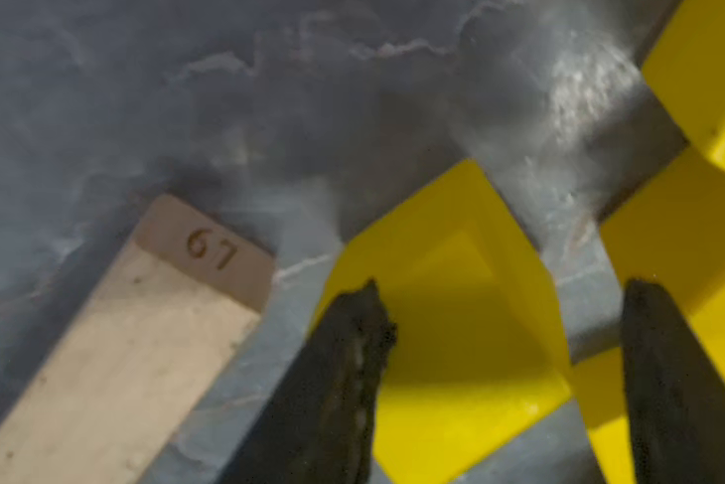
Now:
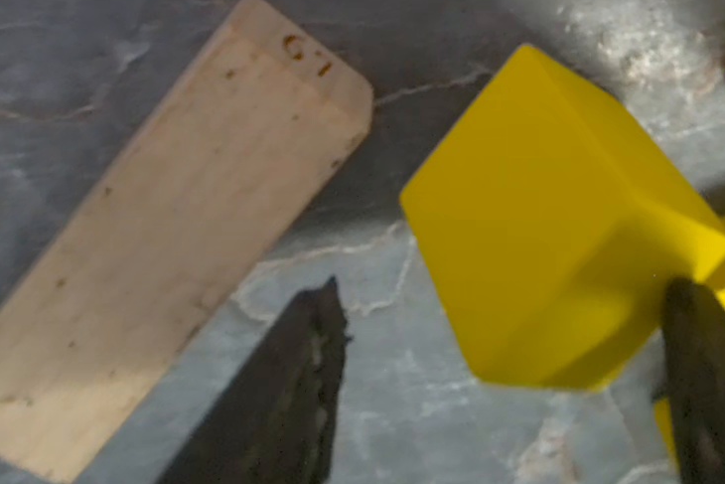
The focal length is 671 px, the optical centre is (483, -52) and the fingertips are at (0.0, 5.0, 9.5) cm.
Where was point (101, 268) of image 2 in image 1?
[43, 442]
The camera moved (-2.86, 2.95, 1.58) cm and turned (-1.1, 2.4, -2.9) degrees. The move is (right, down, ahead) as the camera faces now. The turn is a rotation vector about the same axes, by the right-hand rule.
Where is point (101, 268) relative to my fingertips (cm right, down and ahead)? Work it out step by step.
Same point in image 1: (43, 442)
Lens distortion: small, but non-square pixels can throw off triangulation
Depth: about 9.7 cm
Right of the camera: about -5.5 cm
Down from the camera: about 4.3 cm
Offset = (right, down, depth) - fingertips = (-5.5, 4.3, 9.7) - (0.0, 5.0, 9.5) = (-5.5, -0.7, 0.2) cm
Would the fingertips close on that exact spot? no
